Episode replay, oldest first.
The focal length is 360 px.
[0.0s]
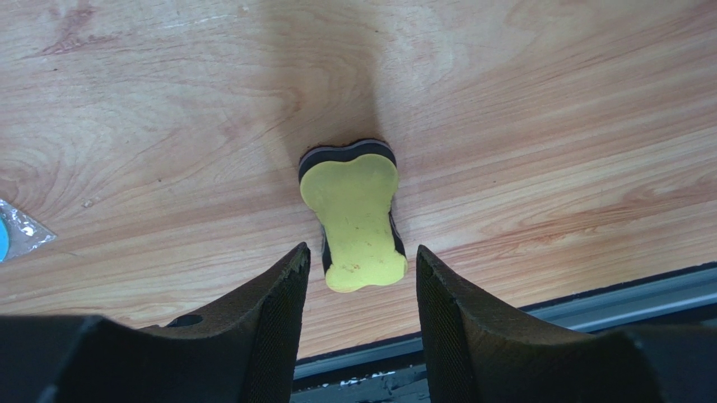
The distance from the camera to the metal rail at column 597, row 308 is 24.9 cm.
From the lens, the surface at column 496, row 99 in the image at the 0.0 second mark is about 14.4 cm away.
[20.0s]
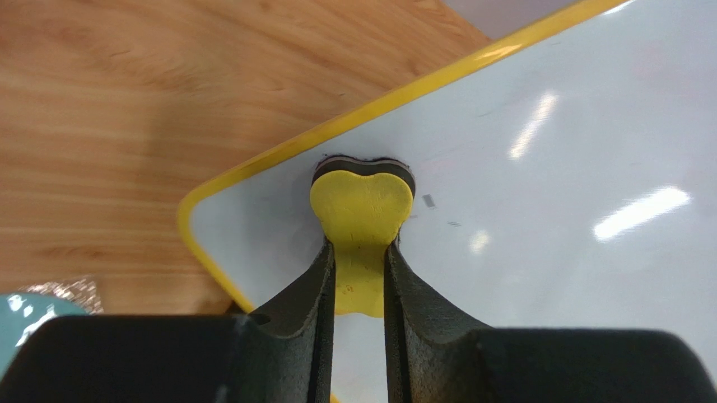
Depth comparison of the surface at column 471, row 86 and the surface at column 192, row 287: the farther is the surface at column 192, row 287.
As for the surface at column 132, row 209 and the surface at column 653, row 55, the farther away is the surface at column 132, row 209.
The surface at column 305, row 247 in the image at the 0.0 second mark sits 14.5 cm from the camera.
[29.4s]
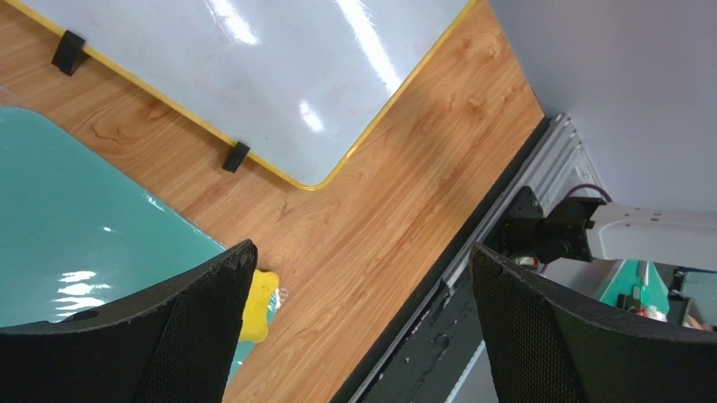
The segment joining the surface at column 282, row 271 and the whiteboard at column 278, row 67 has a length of 21.3 cm.
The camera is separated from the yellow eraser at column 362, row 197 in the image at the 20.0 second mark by 12.8 cm.
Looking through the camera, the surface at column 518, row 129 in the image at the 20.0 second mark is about 12.9 cm away.
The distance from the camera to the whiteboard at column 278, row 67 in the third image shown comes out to 33.3 cm.
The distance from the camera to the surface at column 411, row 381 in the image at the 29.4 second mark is 48.9 cm.
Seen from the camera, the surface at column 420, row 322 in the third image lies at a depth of 50.5 cm.
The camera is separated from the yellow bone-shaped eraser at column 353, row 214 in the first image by 14.5 cm.
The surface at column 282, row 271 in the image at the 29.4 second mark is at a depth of 40.5 cm.
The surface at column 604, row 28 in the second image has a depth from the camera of 10.8 cm.
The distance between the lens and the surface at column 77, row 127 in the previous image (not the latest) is 17.1 cm.
